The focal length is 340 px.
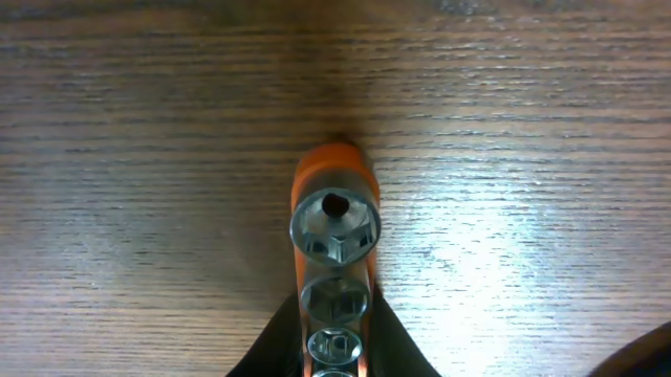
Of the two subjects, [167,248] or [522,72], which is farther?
[167,248]

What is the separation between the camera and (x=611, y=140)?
7.4 centimetres

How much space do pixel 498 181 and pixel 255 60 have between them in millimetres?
60

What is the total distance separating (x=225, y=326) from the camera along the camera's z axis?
0.100m

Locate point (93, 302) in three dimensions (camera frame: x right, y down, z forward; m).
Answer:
(-0.069, 0.033, 0.097)

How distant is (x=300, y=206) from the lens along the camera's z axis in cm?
6.5

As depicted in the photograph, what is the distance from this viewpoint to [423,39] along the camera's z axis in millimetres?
66

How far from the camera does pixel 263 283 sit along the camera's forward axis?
0.092 metres

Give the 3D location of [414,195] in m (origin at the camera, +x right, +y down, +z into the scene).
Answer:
(0.019, 0.002, 0.080)

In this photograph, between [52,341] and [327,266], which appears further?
[52,341]

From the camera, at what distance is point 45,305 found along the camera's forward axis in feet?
0.321

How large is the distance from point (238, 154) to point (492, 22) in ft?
0.191

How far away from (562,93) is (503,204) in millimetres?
27

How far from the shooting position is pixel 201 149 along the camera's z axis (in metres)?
0.076

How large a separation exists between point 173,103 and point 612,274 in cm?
11.7

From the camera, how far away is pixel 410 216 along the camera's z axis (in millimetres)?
83
